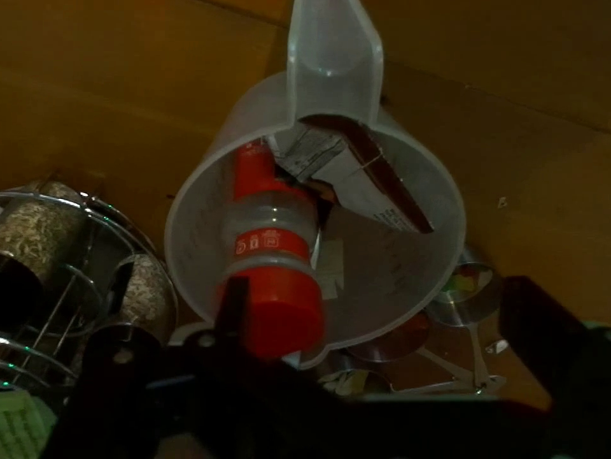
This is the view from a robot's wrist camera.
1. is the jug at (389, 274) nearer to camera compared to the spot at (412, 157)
no
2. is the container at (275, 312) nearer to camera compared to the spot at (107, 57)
yes
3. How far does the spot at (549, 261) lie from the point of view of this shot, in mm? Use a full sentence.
Looking through the camera, the spot at (549, 261) is about 381 mm away.
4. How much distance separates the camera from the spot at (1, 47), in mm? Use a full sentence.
From the viewpoint of this photo, the spot at (1, 47) is 275 mm away.
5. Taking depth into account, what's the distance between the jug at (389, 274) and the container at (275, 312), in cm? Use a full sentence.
The jug at (389, 274) and the container at (275, 312) sit about 9.0 cm from each other.
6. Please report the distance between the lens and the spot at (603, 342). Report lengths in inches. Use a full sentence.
From the lens, the spot at (603, 342) is about 4.6 in away.
